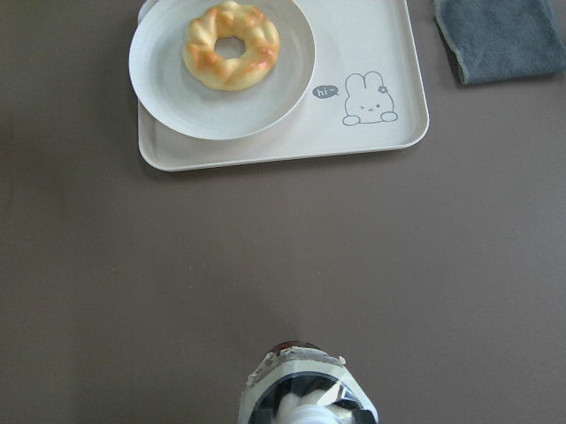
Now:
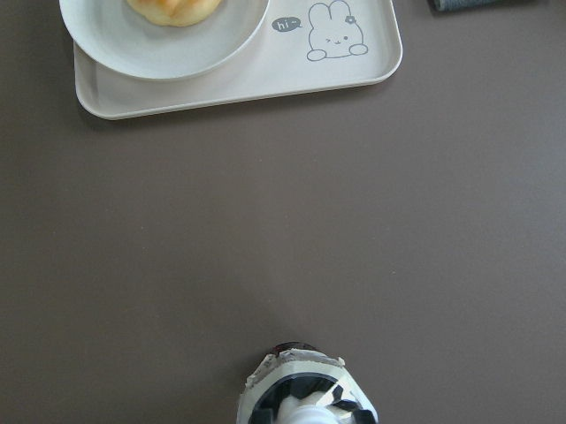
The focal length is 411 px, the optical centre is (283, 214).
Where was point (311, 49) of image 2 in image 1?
[347, 114]
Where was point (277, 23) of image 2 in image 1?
[317, 90]
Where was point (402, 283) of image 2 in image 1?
[422, 333]
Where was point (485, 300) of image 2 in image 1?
[498, 353]
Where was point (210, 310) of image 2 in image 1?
[247, 348]
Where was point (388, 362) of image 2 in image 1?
[406, 406]
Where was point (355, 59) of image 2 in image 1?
[386, 125]
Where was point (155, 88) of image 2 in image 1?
[207, 145]
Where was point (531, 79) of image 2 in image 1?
[546, 149]
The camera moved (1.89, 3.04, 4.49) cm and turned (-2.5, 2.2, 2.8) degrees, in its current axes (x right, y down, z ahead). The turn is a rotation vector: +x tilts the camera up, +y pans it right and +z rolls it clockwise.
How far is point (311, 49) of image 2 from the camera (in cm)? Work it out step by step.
Match in image 1: (347, 114)
Lens distortion: small
With the camera's turn undone = (347, 114) rotated by (2.5, -2.2, -2.8) degrees = (326, 93)
Parallax in y = 93 - 49 = 44 px
Pixels from centre = 93 - 214 = -121 px
Depth = (focal length · move down - pixels from centre · move ahead) / parallax = (411 · 3.04 - (-121) · 4.49) / 44 = (1249.44 - (-543.29)) / 44 = 1792.73 / 44 = 40.7 cm
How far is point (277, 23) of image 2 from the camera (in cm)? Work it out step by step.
Match in image 1: (317, 90)
Lens distortion: small
With the camera's turn undone = (317, 90) rotated by (2.5, -2.2, -2.8) degrees = (295, 69)
Parallax in y = 69 - 23 = 46 px
Pixels from centre = 69 - 214 = -145 px
Depth = (focal length · move down - pixels from centre · move ahead) / parallax = (411 · 3.04 - (-145) · 4.49) / 46 = (1249.44 - (-651.05)) / 46 = 1900.49 / 46 = 41.3 cm
